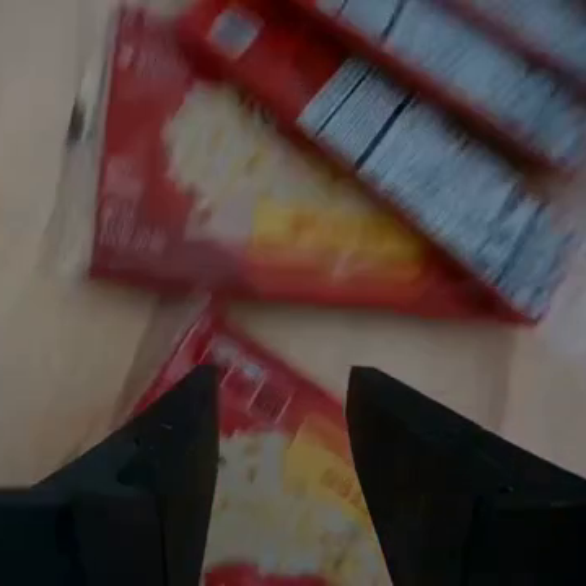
1. Report the horizontal and vertical correction that brings the gripper in line with the lone bag at (262, 490).
Left 0 centimetres and down 5 centimetres
2. How far back from the lens is the lone bag at (262, 490)?
16 centimetres
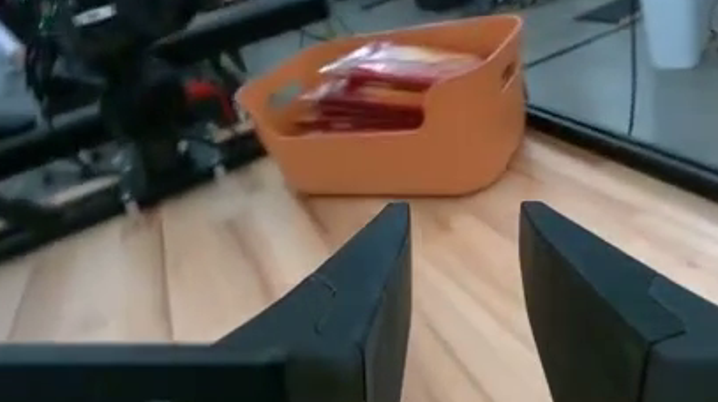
3. How far back from the lens is the basket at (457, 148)?
49 centimetres
